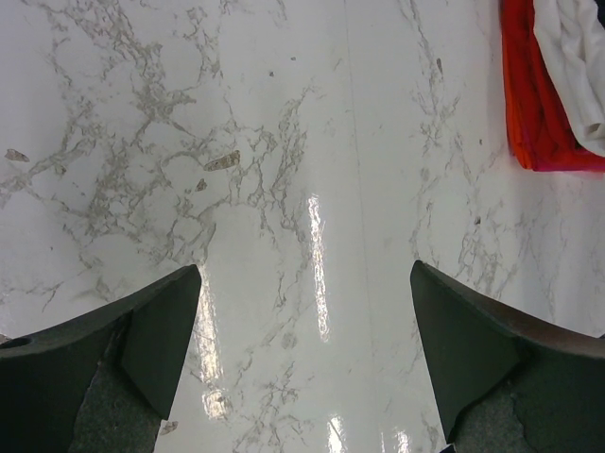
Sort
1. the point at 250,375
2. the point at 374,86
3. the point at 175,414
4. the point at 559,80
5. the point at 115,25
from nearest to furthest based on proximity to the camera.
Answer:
the point at 115,25 → the point at 175,414 → the point at 250,375 → the point at 374,86 → the point at 559,80

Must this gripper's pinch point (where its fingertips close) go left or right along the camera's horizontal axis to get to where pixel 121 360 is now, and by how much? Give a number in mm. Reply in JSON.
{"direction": "left", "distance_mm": 42}

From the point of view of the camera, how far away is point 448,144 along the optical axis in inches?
14.23

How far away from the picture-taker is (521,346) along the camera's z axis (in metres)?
0.07

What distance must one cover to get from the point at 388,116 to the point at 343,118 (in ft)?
0.16

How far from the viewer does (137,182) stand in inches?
8.27

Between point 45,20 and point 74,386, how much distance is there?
19.7cm

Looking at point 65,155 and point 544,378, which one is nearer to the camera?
point 544,378

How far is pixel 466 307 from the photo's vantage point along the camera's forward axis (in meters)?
0.10

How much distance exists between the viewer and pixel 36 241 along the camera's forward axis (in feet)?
0.61

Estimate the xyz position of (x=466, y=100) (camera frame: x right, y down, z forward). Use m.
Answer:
(0.161, -0.130, 0.375)

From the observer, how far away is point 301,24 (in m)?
0.27

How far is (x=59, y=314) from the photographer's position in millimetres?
191

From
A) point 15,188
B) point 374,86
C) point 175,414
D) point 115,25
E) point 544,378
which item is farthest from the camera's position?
point 374,86

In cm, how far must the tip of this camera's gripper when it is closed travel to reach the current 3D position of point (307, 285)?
12.9

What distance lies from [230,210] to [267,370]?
0.379ft

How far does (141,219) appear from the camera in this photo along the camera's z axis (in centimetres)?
21.2

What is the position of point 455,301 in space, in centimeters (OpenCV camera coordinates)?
(4.2, 2.1, 10.4)

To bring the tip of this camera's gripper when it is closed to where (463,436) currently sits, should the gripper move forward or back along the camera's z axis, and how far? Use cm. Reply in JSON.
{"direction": "back", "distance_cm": 4.9}

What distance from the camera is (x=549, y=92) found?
37.3 cm

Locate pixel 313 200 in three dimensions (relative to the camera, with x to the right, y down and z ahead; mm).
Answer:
(4, -20, 276)

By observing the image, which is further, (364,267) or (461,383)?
(364,267)

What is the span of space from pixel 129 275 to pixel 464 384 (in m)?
0.18

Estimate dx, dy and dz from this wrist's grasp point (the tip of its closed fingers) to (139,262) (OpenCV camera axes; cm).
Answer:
(-9.5, 0.2, 6.3)

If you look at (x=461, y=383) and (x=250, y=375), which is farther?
(x=250, y=375)

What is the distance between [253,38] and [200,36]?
0.120ft

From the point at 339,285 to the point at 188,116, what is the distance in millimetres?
165
